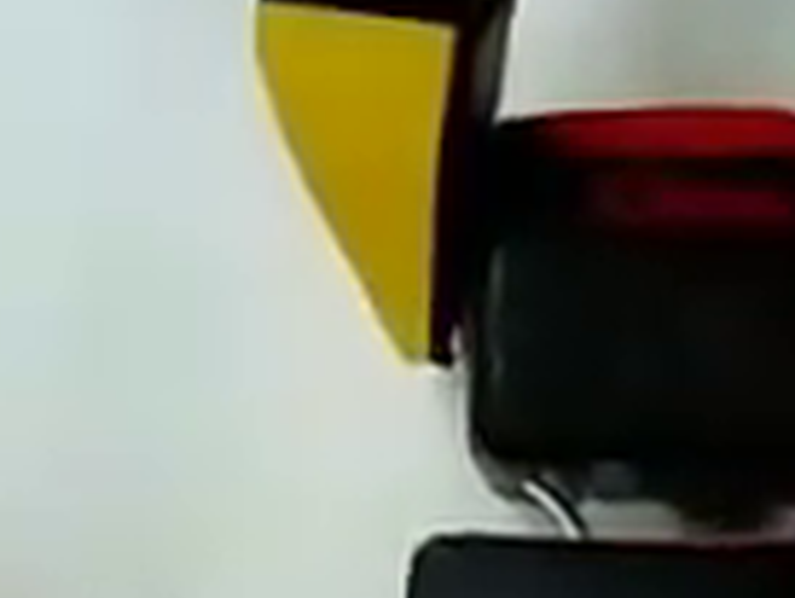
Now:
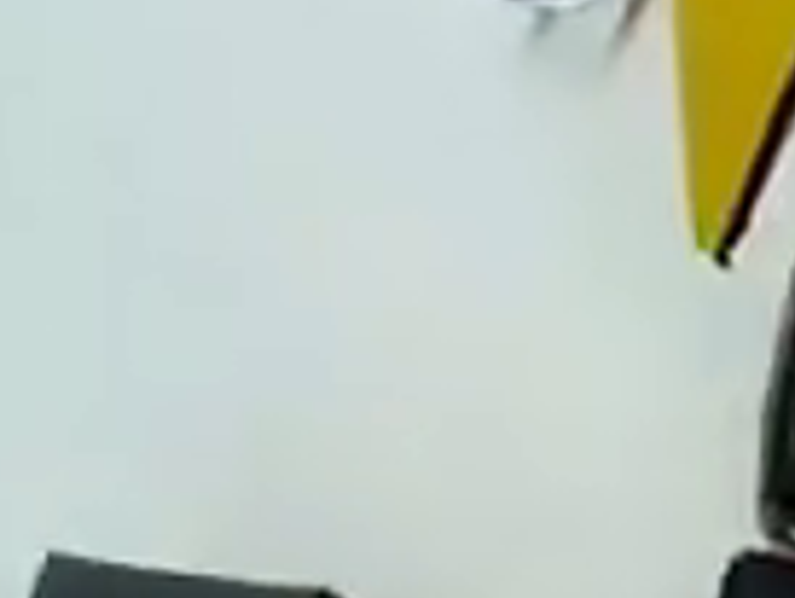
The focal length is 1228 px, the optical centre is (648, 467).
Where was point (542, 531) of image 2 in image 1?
[247, 500]
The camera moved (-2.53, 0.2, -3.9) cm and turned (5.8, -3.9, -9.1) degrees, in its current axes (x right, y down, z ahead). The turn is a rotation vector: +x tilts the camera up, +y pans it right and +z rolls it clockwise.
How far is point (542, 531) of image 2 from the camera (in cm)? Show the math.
Match in image 1: (247, 500)
Lens distortion: too large to triangulate
Depth by eye ≈ 19.2 cm
